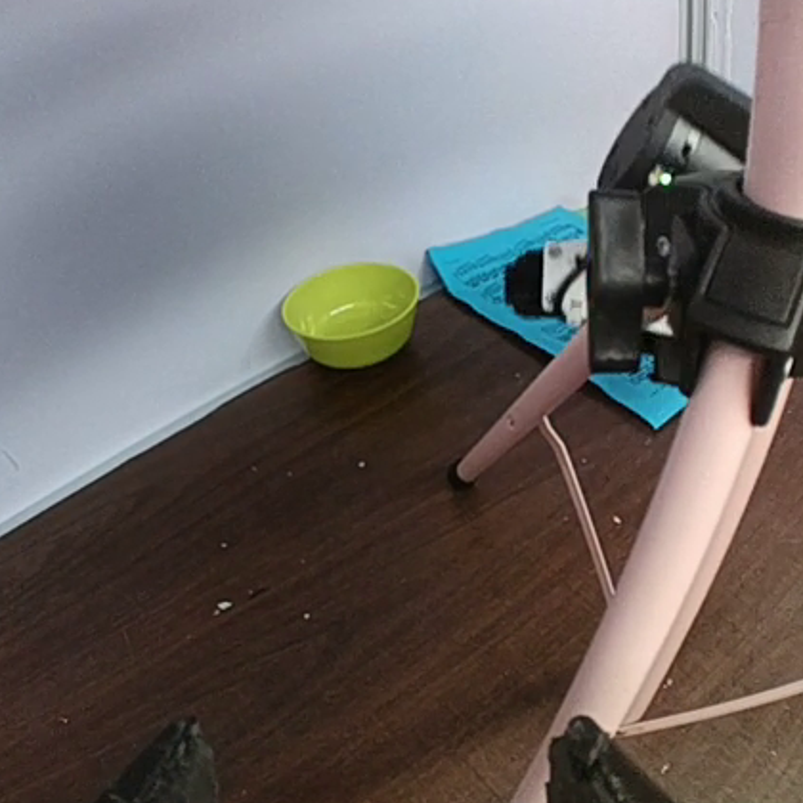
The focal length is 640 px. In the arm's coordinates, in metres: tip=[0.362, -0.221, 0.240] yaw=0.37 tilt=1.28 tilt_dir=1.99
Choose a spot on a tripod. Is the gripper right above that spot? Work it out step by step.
Tripod: pixel (775, 280)
Going straight down, the gripper lands: below the picture
Offset right in the picture: about 0.071 m
Offset up in the picture: about 0.044 m
Picture right, in the arm's axes = (cos(yaw), sin(yaw)) = (cos(0.37), sin(0.37)) = (0.932, 0.362)
Picture up, in the arm's axes = (-sin(yaw), cos(yaw)) = (-0.362, 0.932)
Move = offset right * picture right + offset up * picture up = 0.071 * (0.932, 0.362) + 0.044 * (-0.362, 0.932) = (0.050, 0.067) m
Goal = tip + move = (0.362, -0.221) + (0.050, 0.067) = (0.412, -0.154) m
Distance to move = sqrt(0.050^2 + 0.067^2) = 0.084 m
Lined up (within 0.02 m)? 0.084 >= 0.02, so no
